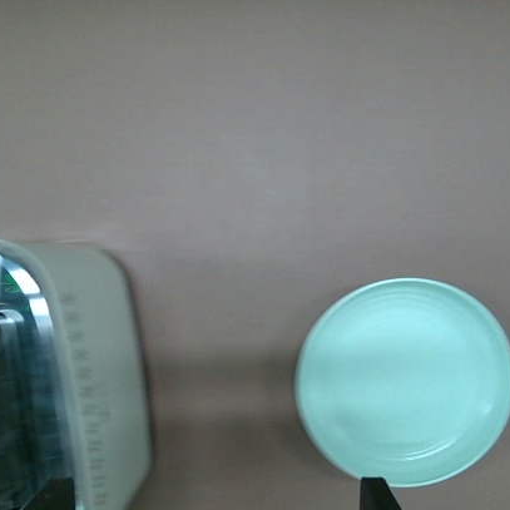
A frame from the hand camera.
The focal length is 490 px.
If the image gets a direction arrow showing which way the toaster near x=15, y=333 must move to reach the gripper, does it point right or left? right
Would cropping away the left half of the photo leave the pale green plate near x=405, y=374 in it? yes
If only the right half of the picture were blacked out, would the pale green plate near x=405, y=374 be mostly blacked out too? yes
